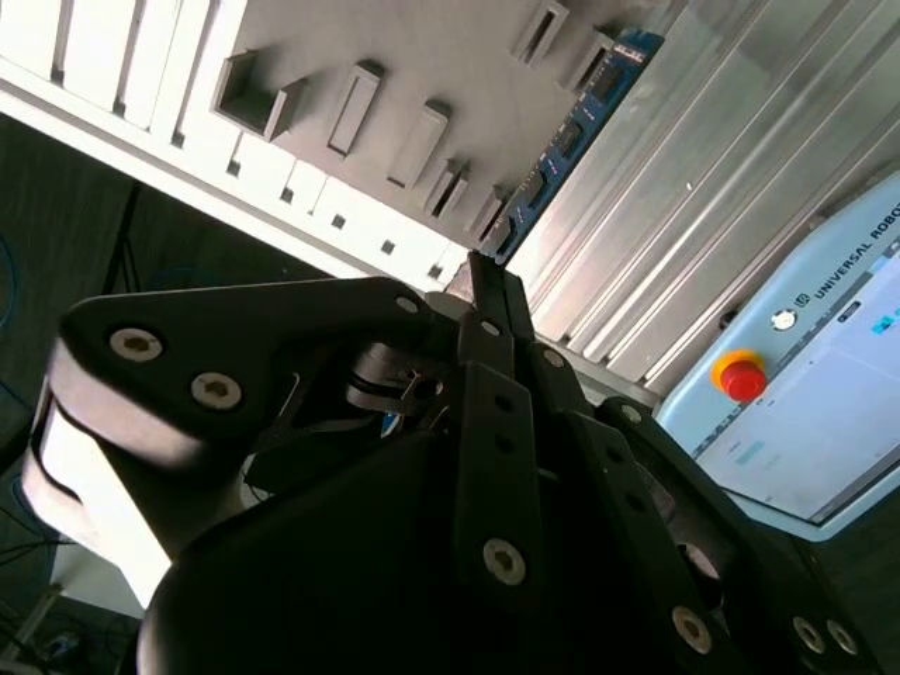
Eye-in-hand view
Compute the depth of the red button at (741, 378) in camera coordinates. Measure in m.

around 0.393 meters

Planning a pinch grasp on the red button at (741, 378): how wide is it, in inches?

around 1.1 inches

